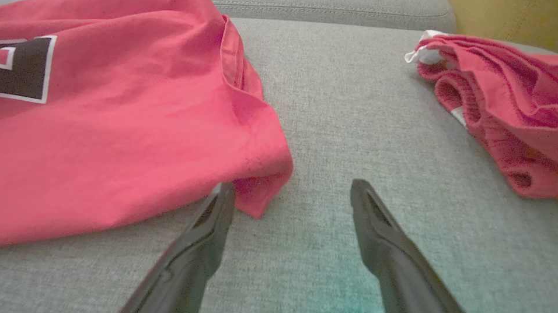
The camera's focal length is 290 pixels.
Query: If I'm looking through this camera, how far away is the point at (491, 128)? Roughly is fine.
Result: about 0.15m
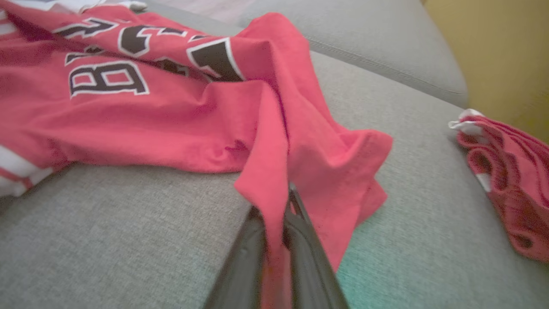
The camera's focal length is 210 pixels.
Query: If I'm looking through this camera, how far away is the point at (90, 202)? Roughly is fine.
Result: about 0.11m
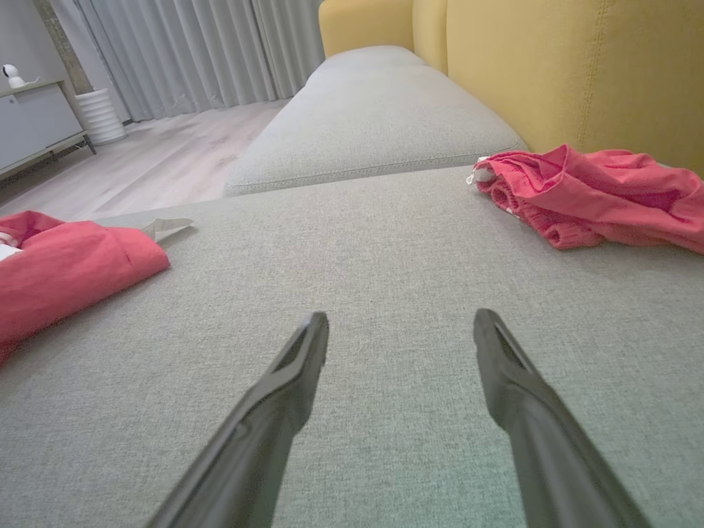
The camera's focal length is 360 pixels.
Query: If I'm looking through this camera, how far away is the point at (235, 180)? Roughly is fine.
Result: about 0.66m
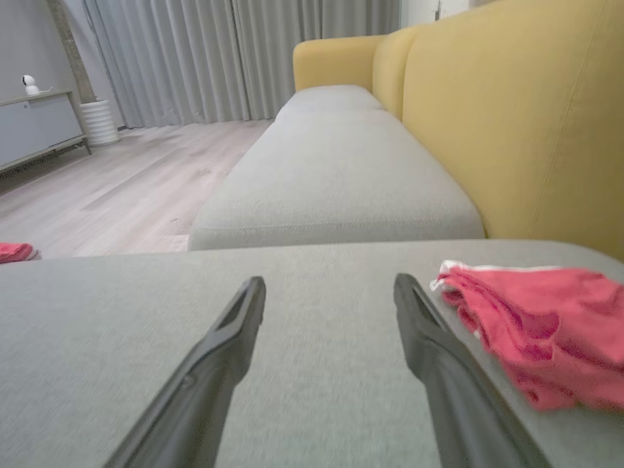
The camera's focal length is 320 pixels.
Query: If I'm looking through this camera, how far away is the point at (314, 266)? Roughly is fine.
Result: about 0.37m
